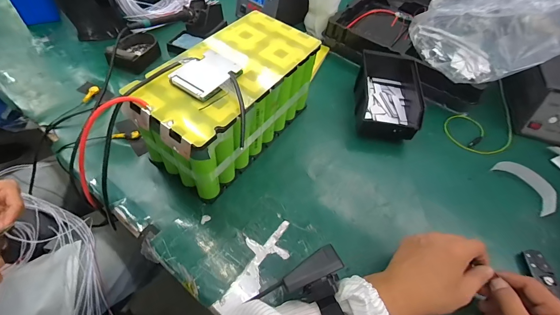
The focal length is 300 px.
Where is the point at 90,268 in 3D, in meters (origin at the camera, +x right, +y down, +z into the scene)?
(-0.328, 0.191, 0.515)

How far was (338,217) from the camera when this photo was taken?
439 mm

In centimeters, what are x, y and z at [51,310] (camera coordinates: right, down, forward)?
(-36.9, 24.6, 48.3)

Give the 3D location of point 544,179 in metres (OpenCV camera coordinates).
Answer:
(0.437, 0.036, 0.492)

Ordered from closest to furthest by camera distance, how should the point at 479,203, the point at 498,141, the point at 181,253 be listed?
1. the point at 181,253
2. the point at 479,203
3. the point at 498,141

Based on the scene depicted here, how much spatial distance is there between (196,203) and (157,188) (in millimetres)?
126

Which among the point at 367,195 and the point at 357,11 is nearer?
the point at 367,195

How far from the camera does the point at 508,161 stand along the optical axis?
1.689ft

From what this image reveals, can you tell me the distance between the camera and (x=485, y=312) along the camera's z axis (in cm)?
34.6

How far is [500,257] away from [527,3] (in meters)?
0.38

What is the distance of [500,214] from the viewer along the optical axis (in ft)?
1.59

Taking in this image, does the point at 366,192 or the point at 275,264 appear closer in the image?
the point at 275,264

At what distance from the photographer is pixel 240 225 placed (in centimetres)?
42.7

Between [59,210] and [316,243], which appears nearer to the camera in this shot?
[316,243]

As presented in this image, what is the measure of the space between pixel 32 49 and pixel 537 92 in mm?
1019

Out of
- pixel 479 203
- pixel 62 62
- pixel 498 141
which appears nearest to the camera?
pixel 479 203

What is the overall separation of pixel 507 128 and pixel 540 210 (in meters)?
0.17

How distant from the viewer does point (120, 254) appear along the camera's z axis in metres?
0.55

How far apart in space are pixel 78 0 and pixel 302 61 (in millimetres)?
548

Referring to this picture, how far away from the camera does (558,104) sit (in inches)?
21.07

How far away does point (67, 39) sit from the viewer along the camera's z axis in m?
0.65

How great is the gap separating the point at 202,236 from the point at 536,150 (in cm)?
62.0

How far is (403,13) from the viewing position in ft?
2.36
